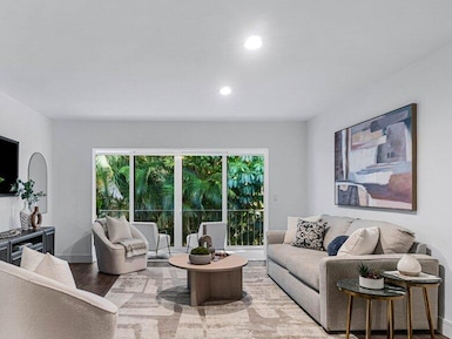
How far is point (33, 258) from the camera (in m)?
2.672
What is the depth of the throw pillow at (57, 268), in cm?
266.8
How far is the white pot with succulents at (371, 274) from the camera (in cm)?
286.1
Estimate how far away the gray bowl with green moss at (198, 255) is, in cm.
412.1
